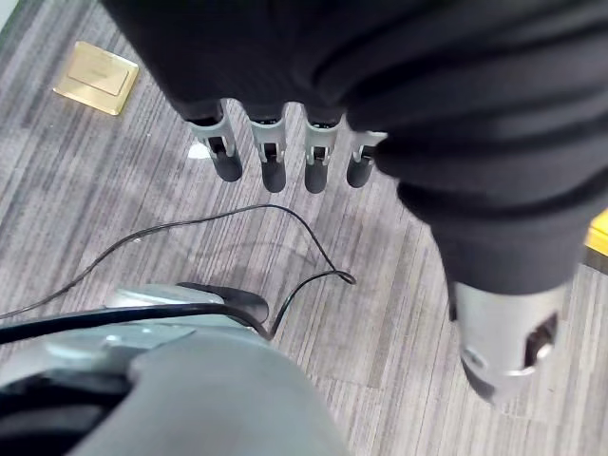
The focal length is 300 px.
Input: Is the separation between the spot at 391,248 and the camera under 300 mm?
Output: no
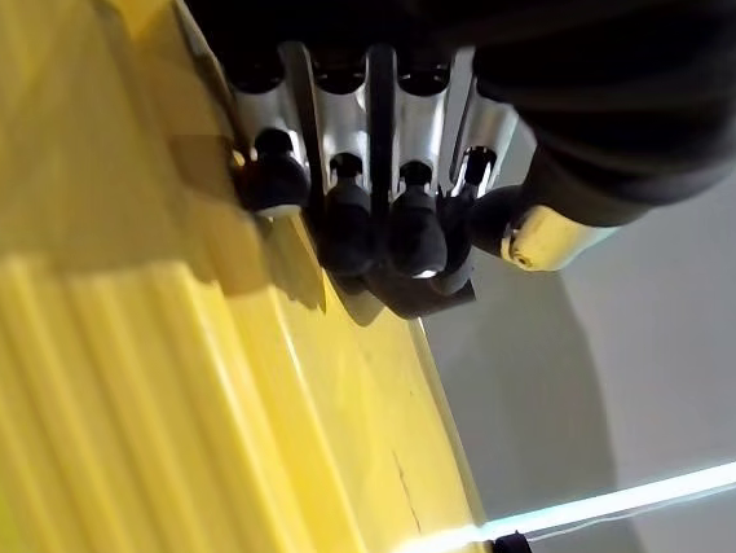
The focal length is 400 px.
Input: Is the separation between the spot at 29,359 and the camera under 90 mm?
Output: yes
